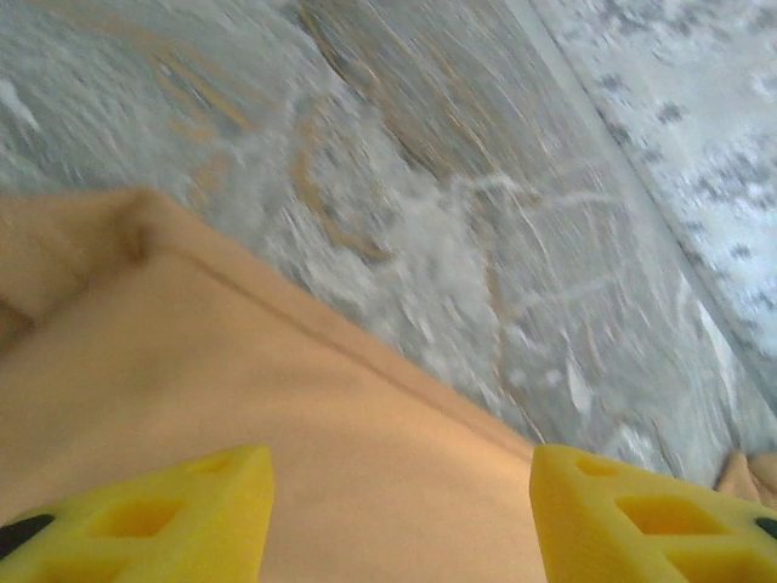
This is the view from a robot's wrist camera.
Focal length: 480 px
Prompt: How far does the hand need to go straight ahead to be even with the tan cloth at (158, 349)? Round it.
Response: Something like 3 cm.

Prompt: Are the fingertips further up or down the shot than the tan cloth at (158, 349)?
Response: The fingertips are further down in the shot.

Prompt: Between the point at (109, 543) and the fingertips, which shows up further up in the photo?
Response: The fingertips are further up in the photo.

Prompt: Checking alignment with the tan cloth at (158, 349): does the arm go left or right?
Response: Left.

